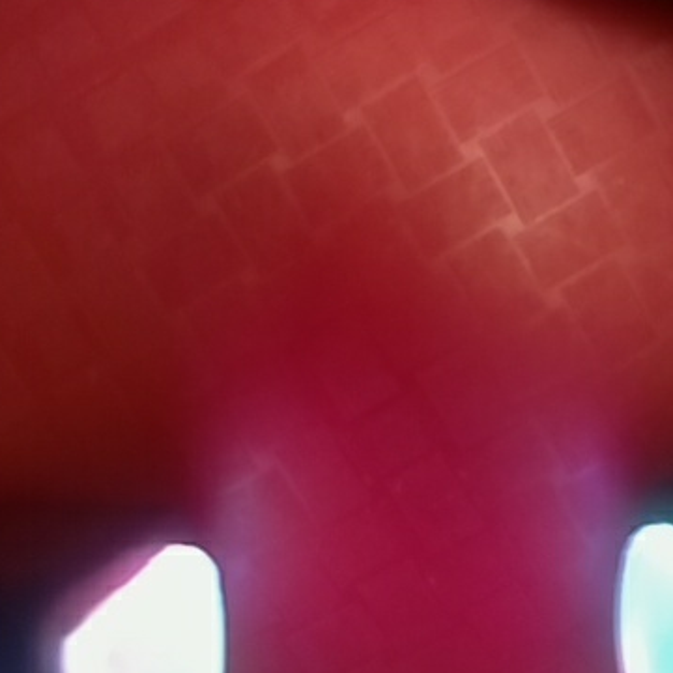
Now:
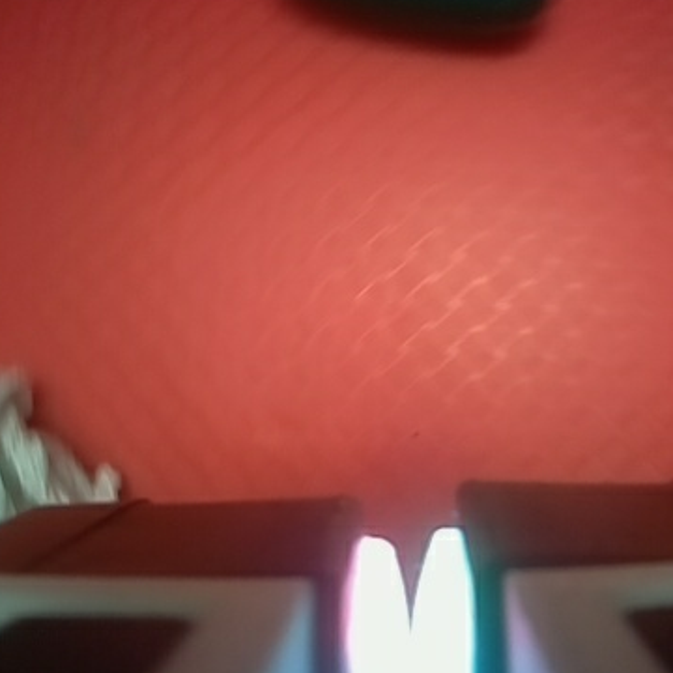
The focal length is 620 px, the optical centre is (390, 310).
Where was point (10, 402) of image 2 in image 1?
out of view
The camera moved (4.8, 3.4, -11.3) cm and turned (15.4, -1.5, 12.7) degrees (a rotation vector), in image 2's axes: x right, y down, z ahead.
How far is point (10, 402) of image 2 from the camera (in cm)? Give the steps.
In image 1: out of view, so can't triangulate
Depth: about 13.4 cm
